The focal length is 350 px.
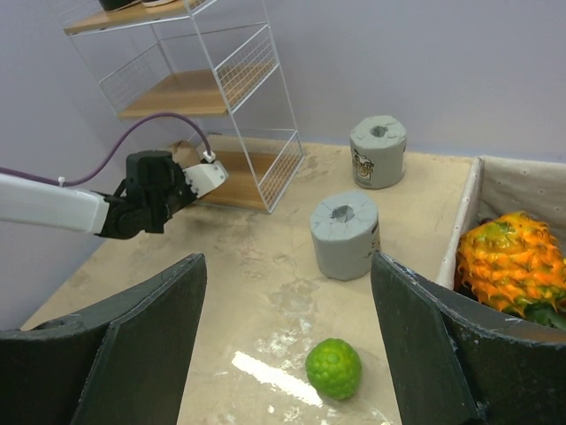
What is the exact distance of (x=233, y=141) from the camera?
3.298 feet

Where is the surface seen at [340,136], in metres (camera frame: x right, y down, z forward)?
(0.124, -0.201, 0.863)

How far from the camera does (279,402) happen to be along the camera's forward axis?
487 millimetres

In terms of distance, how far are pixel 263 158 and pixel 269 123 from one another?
117 mm

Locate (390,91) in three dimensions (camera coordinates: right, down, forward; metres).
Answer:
(0.209, -0.262, 0.719)

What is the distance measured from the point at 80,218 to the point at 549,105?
2.543ft

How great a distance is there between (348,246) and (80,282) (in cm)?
61.3

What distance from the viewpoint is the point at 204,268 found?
14.9 centimetres

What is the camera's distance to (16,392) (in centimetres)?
5.3

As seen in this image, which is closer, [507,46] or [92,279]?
[507,46]

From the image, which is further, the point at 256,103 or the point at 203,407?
the point at 256,103

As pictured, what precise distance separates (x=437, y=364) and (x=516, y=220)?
354 millimetres

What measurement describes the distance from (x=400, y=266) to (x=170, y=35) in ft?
3.088

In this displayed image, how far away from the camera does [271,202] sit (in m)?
0.770

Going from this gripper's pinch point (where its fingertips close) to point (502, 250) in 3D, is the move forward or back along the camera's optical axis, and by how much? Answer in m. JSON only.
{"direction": "forward", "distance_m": 0.208}

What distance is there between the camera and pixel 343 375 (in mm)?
432

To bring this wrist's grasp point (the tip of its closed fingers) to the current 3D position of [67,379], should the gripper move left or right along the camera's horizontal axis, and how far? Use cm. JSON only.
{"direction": "left", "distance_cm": 3.7}

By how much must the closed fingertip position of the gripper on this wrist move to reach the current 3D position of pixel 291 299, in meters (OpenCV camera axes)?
(0.004, 0.122, 0.449)

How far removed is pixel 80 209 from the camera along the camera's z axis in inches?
18.54

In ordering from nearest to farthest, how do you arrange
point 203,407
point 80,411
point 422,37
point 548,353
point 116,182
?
1. point 548,353
2. point 80,411
3. point 203,407
4. point 422,37
5. point 116,182

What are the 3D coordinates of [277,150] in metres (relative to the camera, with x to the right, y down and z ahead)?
(-0.034, -0.176, 0.916)

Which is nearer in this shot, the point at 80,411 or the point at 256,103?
the point at 80,411

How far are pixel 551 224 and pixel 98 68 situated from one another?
3.023ft

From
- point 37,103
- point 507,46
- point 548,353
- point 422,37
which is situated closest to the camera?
point 548,353

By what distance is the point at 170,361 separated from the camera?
0.106 m

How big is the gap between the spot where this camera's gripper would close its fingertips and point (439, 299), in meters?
0.072

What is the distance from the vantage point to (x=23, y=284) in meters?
0.737
